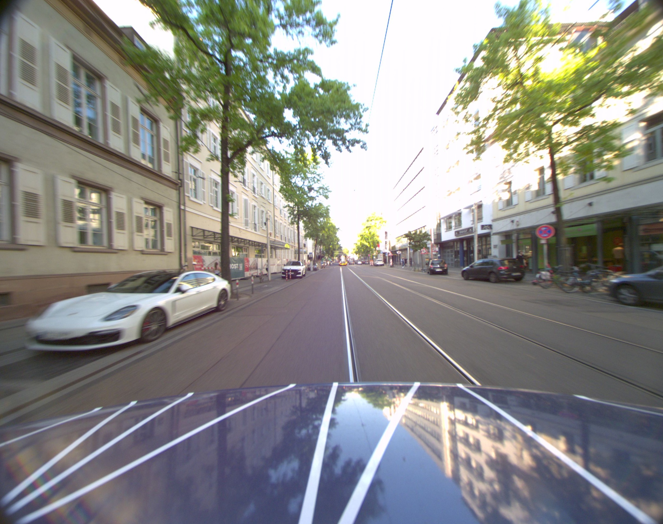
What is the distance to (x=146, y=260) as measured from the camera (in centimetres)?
1177

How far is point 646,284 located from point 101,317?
1335 cm

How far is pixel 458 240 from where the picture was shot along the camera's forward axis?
30.5 metres

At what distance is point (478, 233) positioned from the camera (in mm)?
23603

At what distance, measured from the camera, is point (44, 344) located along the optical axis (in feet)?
13.6

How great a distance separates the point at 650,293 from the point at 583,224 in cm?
948

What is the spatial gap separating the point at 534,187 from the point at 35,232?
25353 mm

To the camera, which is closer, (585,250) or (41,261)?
(41,261)

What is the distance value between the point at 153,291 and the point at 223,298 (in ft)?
6.37

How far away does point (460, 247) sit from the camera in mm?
28679

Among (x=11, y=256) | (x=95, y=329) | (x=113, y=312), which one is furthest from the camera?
(x=11, y=256)

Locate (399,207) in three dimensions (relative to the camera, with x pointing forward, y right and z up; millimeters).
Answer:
(53826, 15434, 12277)

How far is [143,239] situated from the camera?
1150cm

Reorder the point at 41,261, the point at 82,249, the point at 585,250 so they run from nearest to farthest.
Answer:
1. the point at 41,261
2. the point at 82,249
3. the point at 585,250

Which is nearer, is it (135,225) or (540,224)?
(135,225)

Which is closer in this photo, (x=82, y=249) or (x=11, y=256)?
(x=11, y=256)

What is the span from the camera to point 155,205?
12406mm

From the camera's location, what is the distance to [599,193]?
1219 centimetres

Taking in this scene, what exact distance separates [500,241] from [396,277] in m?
9.36

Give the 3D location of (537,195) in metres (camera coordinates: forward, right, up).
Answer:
(16.59, 14.47, 4.63)

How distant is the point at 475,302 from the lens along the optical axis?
846cm

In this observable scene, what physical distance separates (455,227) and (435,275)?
384 inches

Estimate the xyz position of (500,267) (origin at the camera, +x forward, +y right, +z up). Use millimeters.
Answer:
(13565, 9683, -322)
